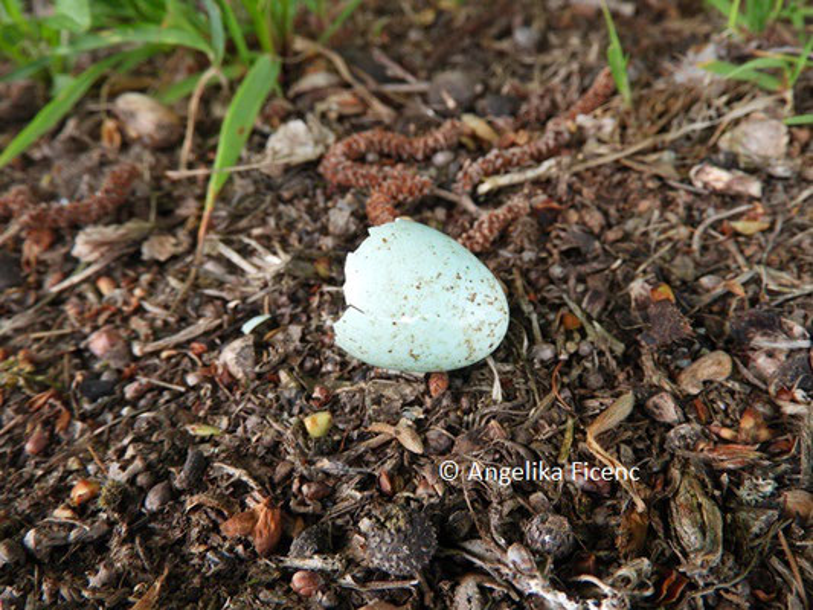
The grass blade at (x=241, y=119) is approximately 0.2 inches in width.
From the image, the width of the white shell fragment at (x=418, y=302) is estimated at 0.8 inches.
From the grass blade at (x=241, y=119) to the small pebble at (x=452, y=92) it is 1.5 inches.
